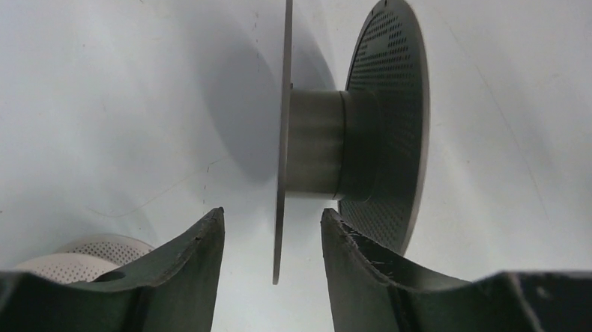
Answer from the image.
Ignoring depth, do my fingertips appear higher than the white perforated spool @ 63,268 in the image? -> yes
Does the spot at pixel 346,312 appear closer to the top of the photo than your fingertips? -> no
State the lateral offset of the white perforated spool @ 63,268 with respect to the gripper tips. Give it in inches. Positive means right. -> -7.4
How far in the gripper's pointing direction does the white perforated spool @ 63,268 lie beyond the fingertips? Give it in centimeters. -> 3.7
